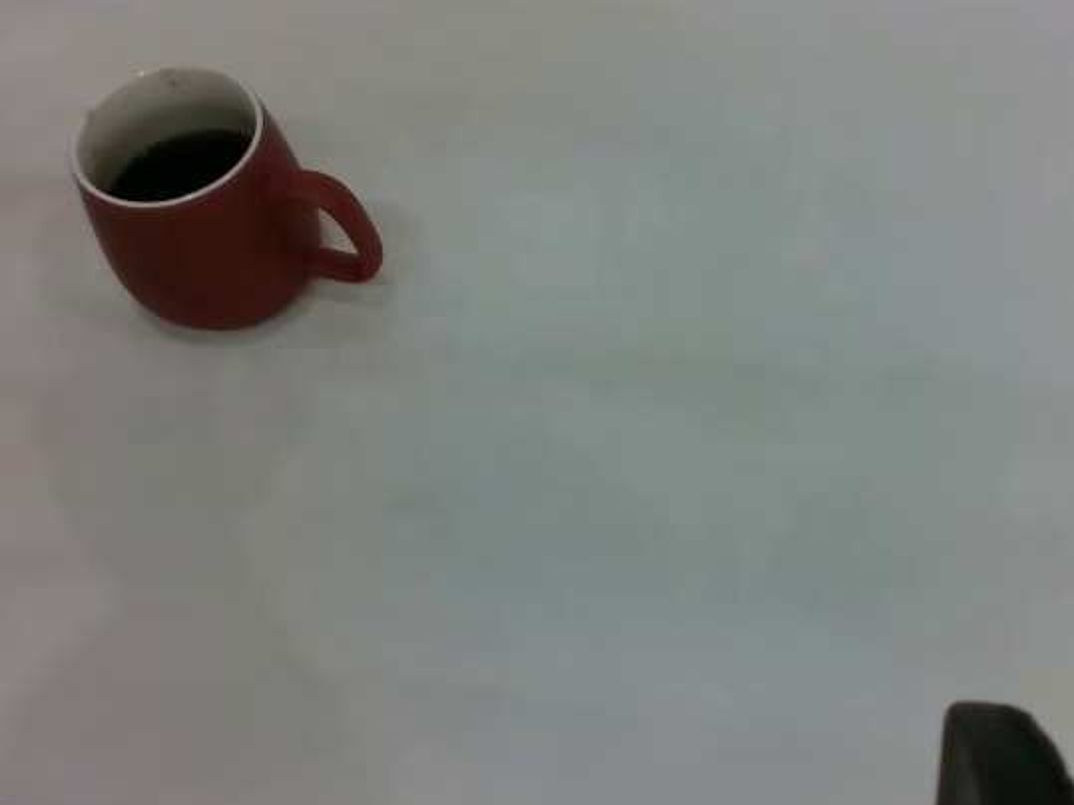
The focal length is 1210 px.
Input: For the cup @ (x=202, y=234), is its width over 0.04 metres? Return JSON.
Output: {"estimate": true}
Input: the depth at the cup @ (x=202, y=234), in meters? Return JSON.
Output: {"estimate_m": 0.515}
